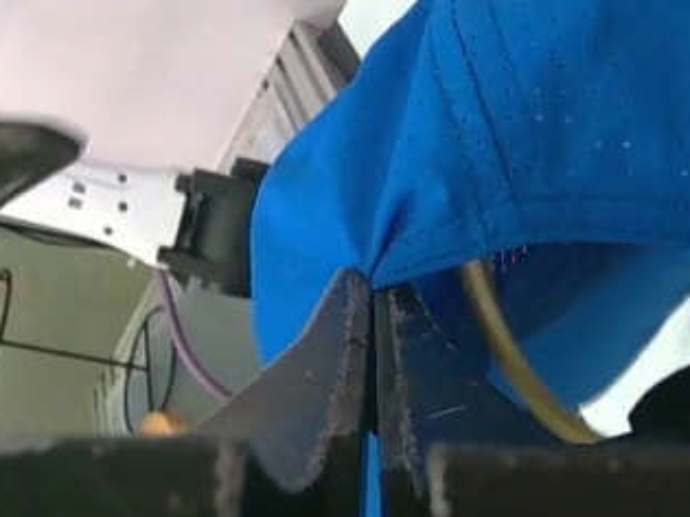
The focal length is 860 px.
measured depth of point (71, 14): 769 millimetres
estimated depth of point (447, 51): 139 millimetres
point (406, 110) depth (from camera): 140 millimetres
